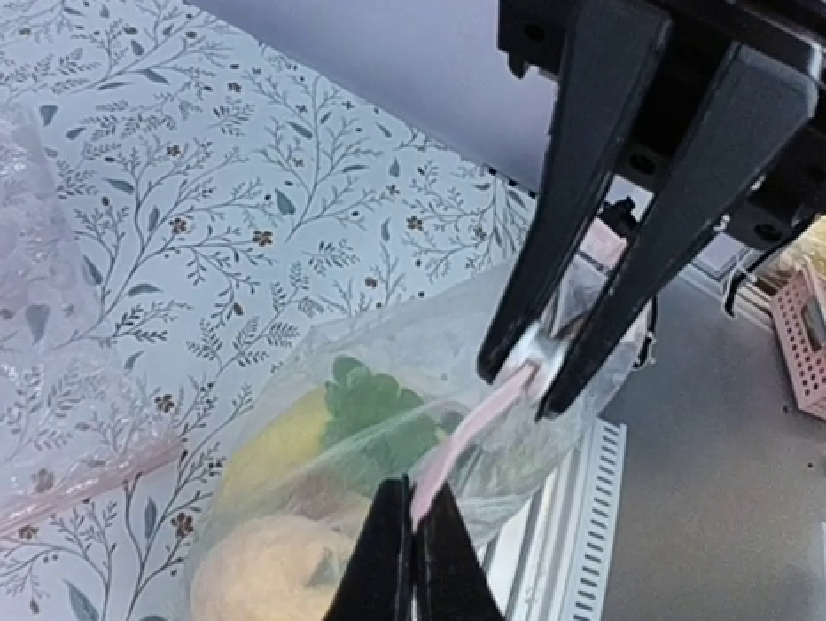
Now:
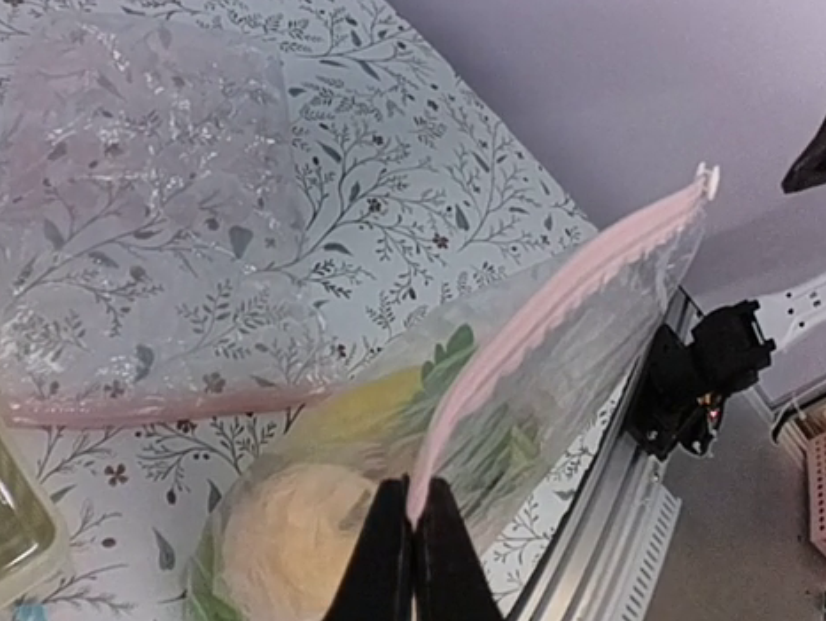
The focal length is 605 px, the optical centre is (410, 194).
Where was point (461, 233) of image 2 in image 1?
[287, 219]
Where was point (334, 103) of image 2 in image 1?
[118, 129]
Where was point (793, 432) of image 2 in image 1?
[750, 294]
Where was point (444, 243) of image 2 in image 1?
[267, 239]
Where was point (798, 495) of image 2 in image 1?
[773, 363]
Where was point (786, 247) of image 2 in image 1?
hidden
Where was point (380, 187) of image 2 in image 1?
[182, 202]
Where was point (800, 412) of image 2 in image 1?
[749, 275]
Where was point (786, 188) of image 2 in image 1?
moved
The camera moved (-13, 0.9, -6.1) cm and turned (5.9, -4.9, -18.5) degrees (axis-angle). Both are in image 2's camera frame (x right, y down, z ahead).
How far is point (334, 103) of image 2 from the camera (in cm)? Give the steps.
Same point in image 1: (118, 129)
Lens distortion: too large to triangulate
Estimated depth ≈ 62.3 cm
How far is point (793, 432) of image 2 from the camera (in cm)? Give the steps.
Same point in image 1: (750, 294)
Lens distortion: too large to triangulate
Estimated depth ≈ 78.4 cm
